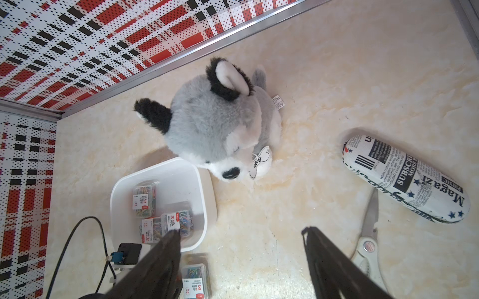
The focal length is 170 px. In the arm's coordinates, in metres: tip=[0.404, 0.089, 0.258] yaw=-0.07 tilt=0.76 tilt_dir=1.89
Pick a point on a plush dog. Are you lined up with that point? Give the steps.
Plush dog: at (220, 125)
Spot straight below the gripper: (285, 205)
Gap right in the picture ≈ -0.034 m
Gap up in the picture ≈ 0.081 m
Picture right, in the arm's axes = (cos(yaw), sin(yaw)) = (cos(-0.07), sin(-0.07)) = (0.998, -0.070)
Picture up, in the arm's axes = (-sin(yaw), cos(yaw)) = (0.070, 0.998)
Move = gap right × picture right + gap up × picture up = -0.034 × (0.998, -0.070) + 0.081 × (0.070, 0.998) = (-0.028, 0.083) m
Target = tip + move = (0.404, 0.089) + (-0.028, 0.083) = (0.376, 0.172) m
Length of the move = √((-0.028)² + 0.083²) = 0.088 m
Lined up (within 0.02 m)? 0.088 ≥ 0.02, so no
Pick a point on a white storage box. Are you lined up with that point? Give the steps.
White storage box: at (183, 186)
Spot straight below the gripper: (285, 205)
Gap right in the picture ≈ -0.235 m
Gap up in the picture ≈ 0.033 m
Picture right, in the arm's axes = (cos(yaw), sin(yaw)) = (cos(-0.07), sin(-0.07)) = (0.998, -0.070)
Picture up, in the arm's axes = (-sin(yaw), cos(yaw)) = (0.070, 0.998)
Move = gap right × picture right + gap up × picture up = -0.235 × (0.998, -0.070) + 0.033 × (0.070, 0.998) = (-0.232, 0.049) m
Target = tip + move = (0.404, 0.089) + (-0.232, 0.049) = (0.172, 0.138) m
Length of the move = √((-0.232)² + 0.049²) = 0.237 m
Lined up (within 0.02 m)? 0.237 ≥ 0.02, so no
